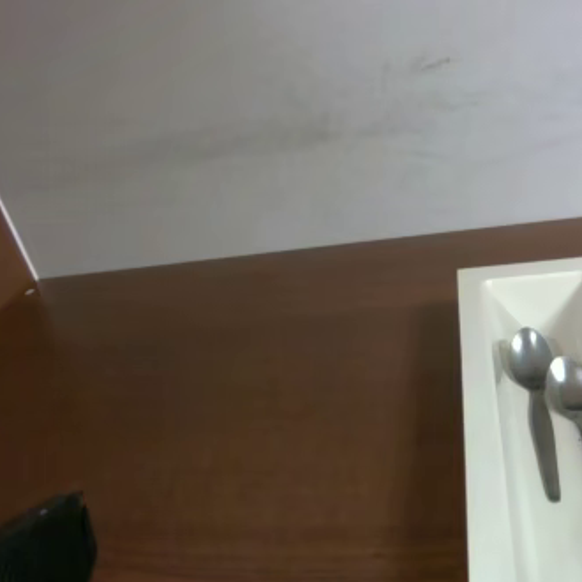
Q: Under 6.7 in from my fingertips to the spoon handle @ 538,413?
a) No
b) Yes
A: a) No
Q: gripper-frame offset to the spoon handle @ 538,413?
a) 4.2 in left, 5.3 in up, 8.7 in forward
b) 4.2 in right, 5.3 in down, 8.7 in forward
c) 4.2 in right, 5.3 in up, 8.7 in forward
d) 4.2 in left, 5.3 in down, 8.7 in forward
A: b) 4.2 in right, 5.3 in down, 8.7 in forward
